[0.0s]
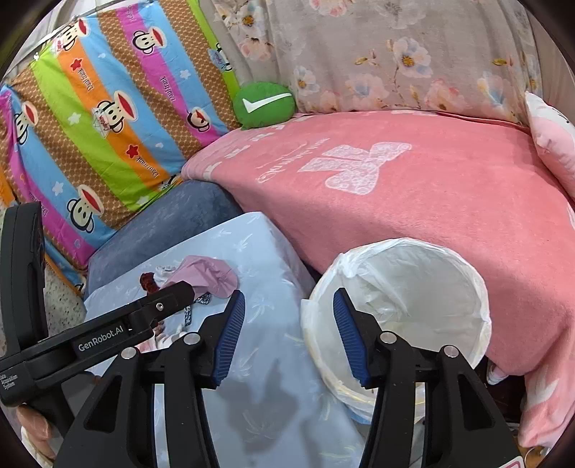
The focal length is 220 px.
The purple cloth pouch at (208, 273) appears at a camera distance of 34.3 centimetres.
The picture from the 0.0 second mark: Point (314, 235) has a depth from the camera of 50.5 centimetres.
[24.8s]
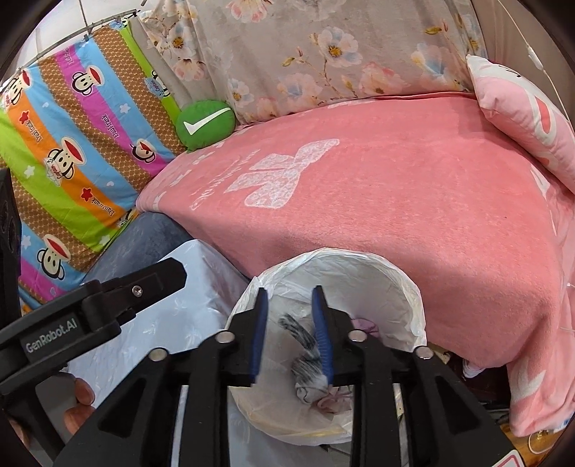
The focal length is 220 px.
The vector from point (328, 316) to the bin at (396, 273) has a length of 17.9 centimetres.
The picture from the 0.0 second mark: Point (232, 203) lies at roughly 87.2 centimetres from the camera.
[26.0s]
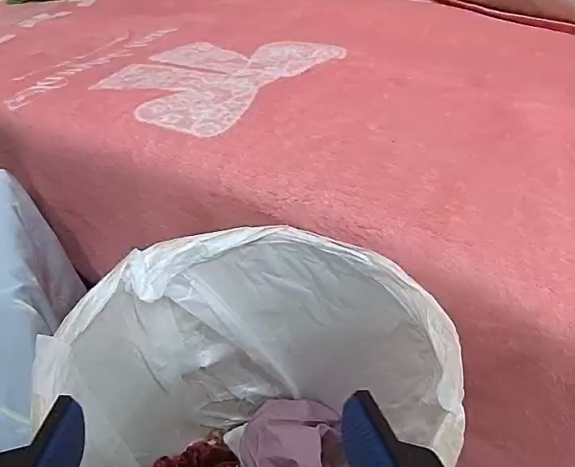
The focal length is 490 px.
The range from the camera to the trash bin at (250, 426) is 39.6 centimetres.
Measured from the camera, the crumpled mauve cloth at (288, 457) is 34.4 centimetres away.
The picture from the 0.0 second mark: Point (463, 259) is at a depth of 24.5 centimetres.
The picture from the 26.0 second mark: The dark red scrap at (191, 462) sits 41.1 centimetres from the camera.
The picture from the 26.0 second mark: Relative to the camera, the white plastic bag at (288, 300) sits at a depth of 38.5 centimetres.
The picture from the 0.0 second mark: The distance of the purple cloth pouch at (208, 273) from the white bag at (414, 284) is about 35.4 centimetres.
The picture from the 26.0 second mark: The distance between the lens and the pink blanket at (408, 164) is 38.8 centimetres.
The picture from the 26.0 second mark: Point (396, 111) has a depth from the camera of 45.9 centimetres.
